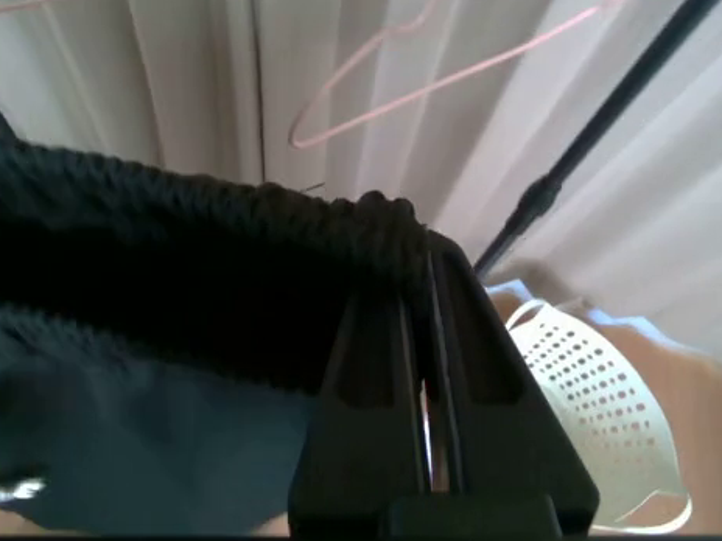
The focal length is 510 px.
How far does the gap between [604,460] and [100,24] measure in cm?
134.9

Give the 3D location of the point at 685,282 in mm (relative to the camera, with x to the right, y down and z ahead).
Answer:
(761, 27, 1162)

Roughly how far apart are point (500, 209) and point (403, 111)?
344mm

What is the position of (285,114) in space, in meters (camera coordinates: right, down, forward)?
(-0.140, -0.294, 0.954)

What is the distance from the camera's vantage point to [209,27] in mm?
882

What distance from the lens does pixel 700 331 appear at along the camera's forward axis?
52.58 inches

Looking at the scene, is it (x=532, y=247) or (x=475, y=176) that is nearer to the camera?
(x=475, y=176)

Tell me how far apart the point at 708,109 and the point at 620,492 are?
743 mm

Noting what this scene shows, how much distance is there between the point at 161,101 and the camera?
39.14 inches

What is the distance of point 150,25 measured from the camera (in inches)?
33.61

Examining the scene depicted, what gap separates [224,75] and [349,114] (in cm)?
23.6

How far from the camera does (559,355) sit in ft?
3.845

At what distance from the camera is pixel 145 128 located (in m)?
1.141

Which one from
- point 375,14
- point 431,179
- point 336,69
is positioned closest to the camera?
point 375,14

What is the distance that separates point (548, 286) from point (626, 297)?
0.194m

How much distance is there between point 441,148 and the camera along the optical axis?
3.195ft

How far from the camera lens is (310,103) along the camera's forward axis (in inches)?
37.23

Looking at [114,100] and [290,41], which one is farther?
[114,100]

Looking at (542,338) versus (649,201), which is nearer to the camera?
(649,201)

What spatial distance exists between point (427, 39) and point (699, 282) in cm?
86.2

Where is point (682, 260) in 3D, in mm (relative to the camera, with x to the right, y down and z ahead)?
(707, -22, 1090)

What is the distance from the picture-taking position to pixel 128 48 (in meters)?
0.938

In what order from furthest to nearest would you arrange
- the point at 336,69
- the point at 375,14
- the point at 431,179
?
1. the point at 431,179
2. the point at 336,69
3. the point at 375,14
